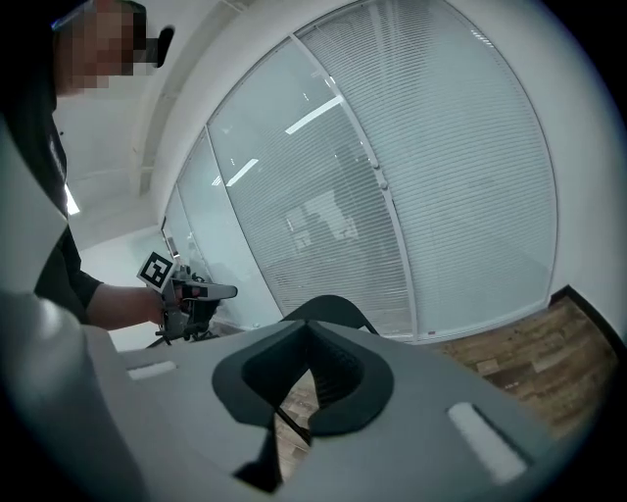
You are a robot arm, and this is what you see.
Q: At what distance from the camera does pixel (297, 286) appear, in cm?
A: 120.8 centimeters, roughly.
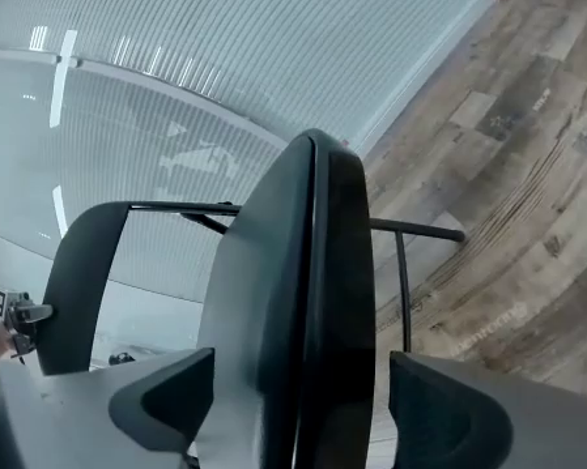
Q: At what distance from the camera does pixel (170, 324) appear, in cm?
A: 141.6 centimeters, roughly.
